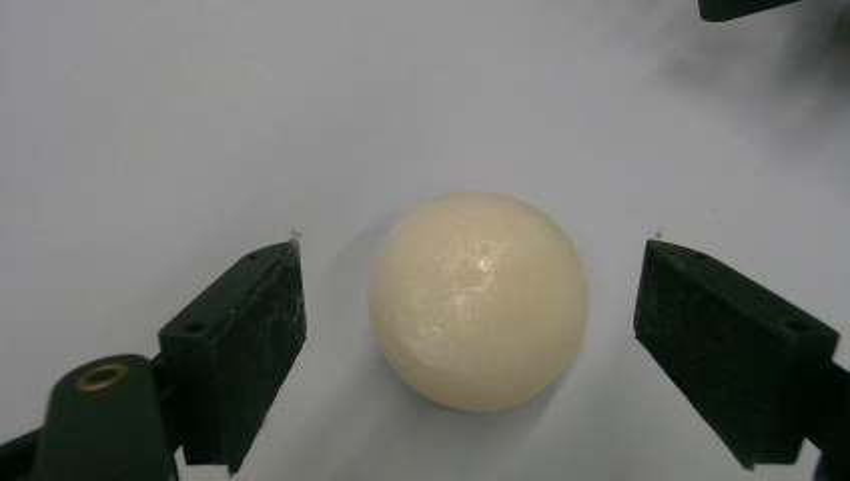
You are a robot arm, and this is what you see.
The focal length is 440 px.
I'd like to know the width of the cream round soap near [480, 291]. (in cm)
6.2 cm
